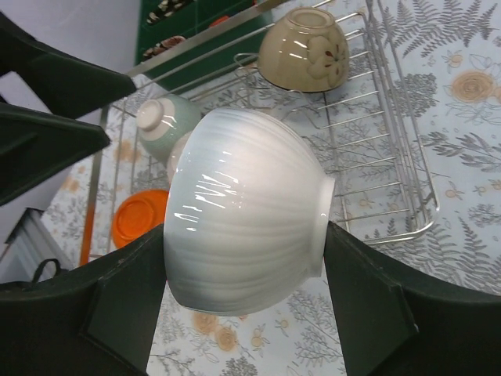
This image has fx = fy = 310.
The estimated width of the white bowl near [251, 192] is 7 cm.
